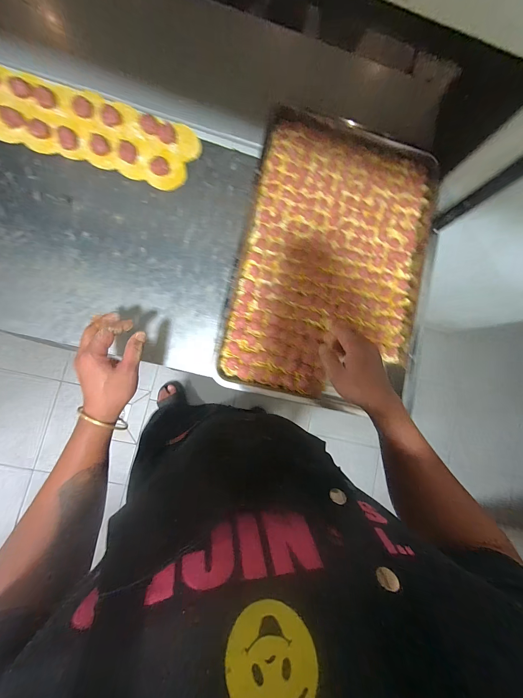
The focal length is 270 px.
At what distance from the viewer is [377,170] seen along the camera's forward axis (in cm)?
57.9

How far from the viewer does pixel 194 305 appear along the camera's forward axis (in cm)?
54.2

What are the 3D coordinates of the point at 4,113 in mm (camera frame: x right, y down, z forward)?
(-486, -444, 510)

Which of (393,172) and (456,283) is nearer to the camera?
(393,172)

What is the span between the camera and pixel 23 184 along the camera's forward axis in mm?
515

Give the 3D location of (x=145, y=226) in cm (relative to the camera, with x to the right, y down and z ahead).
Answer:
(-22.9, -24.3, 53.6)

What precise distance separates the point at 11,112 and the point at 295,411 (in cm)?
127.2

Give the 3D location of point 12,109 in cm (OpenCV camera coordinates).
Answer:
(-47.3, -45.4, 51.4)

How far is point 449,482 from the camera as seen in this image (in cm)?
35.9

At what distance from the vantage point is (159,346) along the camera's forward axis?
0.518m

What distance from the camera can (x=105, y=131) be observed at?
538 millimetres

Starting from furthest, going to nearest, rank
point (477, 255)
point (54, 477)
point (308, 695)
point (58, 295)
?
point (477, 255) → point (58, 295) → point (54, 477) → point (308, 695)

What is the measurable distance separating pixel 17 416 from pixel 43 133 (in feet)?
4.115

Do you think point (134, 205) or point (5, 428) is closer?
point (134, 205)

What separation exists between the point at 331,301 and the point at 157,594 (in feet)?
1.618

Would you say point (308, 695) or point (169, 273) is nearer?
point (308, 695)

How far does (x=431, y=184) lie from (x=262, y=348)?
20.67 inches

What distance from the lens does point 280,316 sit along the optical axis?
53.1 cm

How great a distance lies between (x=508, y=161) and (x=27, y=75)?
0.900 meters

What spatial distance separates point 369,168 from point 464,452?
1774 mm

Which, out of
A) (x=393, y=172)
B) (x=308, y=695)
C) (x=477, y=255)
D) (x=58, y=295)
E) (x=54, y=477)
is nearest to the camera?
(x=308, y=695)

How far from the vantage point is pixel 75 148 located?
20.78 inches

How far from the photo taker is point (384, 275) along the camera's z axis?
22.22 inches
